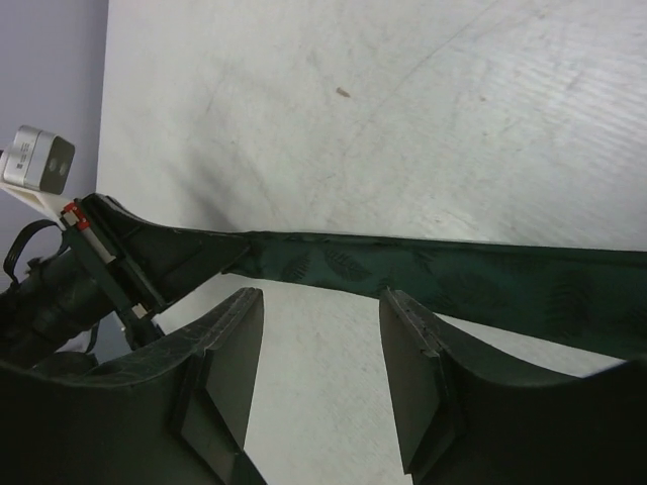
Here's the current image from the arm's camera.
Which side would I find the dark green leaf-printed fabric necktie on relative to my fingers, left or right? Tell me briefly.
Going by the photo, right.
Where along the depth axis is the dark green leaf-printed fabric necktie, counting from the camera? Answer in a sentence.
Its depth is about 17.5 centimeters.
